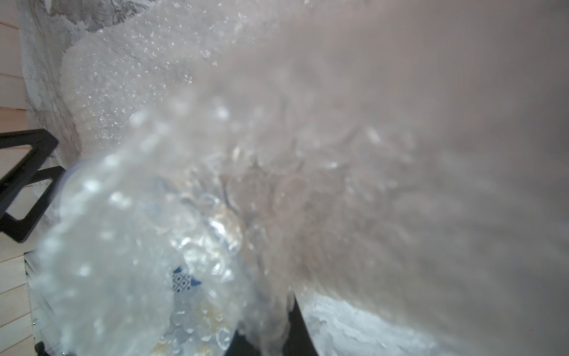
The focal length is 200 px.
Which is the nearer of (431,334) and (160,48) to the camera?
(431,334)

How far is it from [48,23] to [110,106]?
0.148m

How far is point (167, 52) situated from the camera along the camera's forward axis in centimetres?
13.5

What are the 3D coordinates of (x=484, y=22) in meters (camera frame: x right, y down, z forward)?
(0.072, -0.049, 0.068)

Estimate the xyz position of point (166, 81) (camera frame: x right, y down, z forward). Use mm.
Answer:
(-76, -62, 139)

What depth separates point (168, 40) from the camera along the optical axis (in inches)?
5.23

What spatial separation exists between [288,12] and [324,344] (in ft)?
0.541

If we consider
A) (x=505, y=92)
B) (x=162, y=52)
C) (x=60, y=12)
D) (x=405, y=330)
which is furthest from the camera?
(x=60, y=12)

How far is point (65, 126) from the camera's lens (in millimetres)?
229

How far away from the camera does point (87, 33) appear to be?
0.595 ft

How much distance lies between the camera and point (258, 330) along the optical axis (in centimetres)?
6.5

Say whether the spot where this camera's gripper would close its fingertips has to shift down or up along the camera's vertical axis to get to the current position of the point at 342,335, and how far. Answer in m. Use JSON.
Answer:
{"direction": "down", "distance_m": 0.031}

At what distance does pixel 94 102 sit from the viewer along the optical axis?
18.9cm

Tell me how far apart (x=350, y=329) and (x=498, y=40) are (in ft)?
0.428

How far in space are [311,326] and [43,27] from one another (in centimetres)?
38.4

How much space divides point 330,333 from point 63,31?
344mm

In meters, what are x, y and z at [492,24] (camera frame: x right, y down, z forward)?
(0.074, -0.048, 0.068)

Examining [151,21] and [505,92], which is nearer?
[505,92]

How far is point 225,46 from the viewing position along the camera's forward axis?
11.2 centimetres

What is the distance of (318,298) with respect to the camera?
11.1 centimetres

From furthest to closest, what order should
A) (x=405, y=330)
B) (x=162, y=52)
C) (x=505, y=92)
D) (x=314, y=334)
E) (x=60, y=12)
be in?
1. (x=60, y=12)
2. (x=162, y=52)
3. (x=314, y=334)
4. (x=405, y=330)
5. (x=505, y=92)

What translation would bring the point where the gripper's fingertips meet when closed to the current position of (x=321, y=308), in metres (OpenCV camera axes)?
(0.026, 0.018, 0.015)

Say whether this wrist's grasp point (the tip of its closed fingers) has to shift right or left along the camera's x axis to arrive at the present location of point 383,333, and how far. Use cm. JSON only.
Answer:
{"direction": "right", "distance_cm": 5.3}

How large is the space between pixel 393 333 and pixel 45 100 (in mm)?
409

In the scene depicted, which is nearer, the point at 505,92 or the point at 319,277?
the point at 505,92

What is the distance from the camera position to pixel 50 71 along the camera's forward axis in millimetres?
230

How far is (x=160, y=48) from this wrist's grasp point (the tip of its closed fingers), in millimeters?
160
